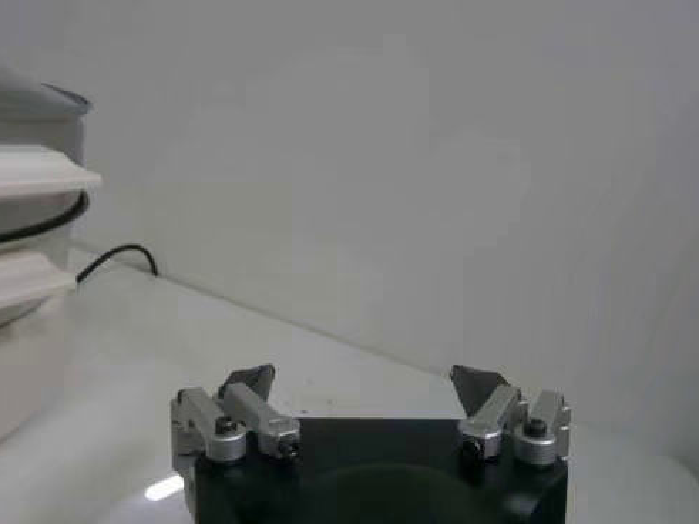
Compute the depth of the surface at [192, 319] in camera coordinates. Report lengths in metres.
0.523 m

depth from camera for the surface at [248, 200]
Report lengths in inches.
21.9 in

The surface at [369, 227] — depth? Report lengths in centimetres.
51.9 cm

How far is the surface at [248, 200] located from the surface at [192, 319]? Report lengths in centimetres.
15.1 cm

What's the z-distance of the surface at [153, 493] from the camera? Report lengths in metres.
0.267 m

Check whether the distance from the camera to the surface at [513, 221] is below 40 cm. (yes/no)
No

